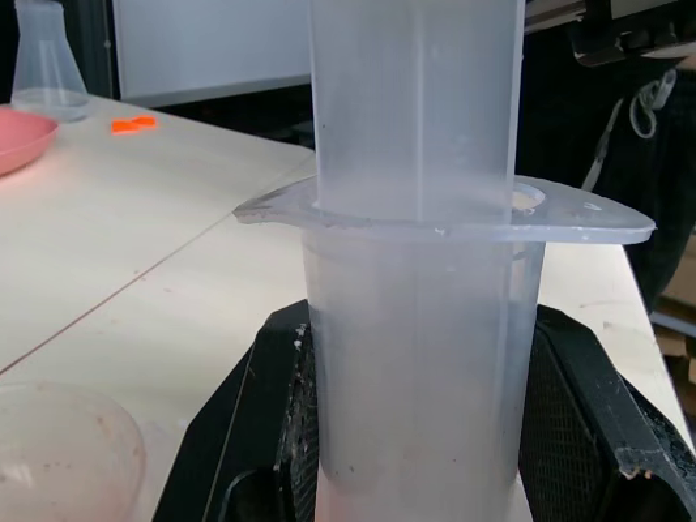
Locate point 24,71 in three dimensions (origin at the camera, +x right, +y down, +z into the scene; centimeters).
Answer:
(-39.4, -23.2, 63.7)

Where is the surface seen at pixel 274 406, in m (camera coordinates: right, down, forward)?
(-0.009, 0.018, 0.064)

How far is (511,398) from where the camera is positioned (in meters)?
0.076

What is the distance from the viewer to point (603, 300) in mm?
465

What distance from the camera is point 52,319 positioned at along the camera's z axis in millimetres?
336

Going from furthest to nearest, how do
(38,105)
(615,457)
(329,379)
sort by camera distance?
(38,105) > (329,379) > (615,457)

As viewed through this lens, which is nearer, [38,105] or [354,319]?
[354,319]

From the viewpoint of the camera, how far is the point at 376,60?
0.218 feet

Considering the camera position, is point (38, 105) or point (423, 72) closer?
point (423, 72)

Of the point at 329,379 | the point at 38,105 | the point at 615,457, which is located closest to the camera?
the point at 615,457

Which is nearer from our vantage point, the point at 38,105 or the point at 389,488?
the point at 389,488

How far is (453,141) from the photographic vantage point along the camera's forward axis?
6.7cm

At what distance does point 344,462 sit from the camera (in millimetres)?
81

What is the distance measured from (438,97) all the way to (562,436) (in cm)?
4.7

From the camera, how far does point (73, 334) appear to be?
0.325 metres

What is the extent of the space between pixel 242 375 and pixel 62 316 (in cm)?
32.0

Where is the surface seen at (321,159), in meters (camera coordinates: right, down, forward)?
(-0.004, -0.014, 0.073)

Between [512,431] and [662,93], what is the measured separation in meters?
0.783

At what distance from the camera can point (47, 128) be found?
22.35 inches

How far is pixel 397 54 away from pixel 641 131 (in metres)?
0.791

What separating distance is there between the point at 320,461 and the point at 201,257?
0.359m

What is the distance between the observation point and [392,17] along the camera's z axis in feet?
0.213
